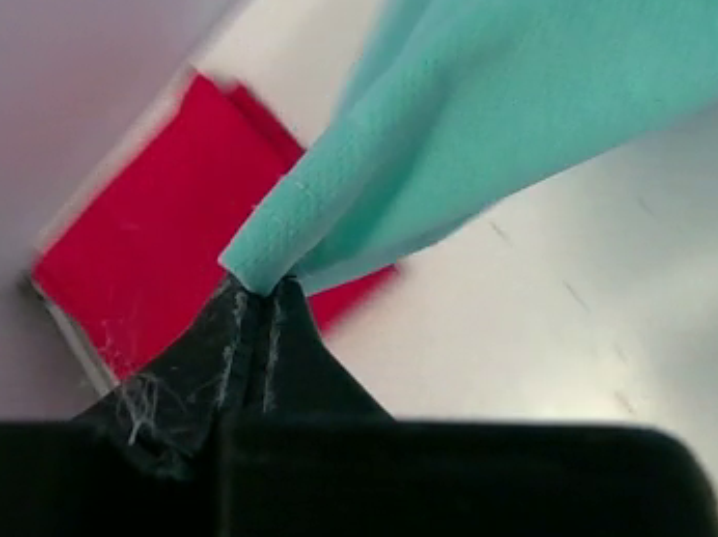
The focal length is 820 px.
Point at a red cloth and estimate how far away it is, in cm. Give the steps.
Pixel: (133, 268)
Opposite edges: (83, 328), (268, 110)
Apparent span = sqrt((268 - 83)**2 + (328 - 110)**2) = 286 px
True span ~ 21.5 cm
Distance = focal length * true span / apparent span = 820 * 21.5 / 286 = 61.6 cm
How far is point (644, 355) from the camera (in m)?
0.457
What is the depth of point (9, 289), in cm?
70.8
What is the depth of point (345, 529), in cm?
3.2
